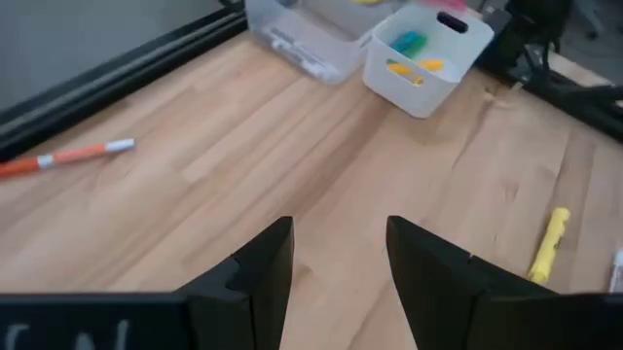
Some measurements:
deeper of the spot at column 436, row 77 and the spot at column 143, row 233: the spot at column 436, row 77
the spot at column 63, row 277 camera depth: 27.8 cm
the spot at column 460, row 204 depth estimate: 40.5 cm
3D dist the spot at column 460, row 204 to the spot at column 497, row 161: 11.2 cm
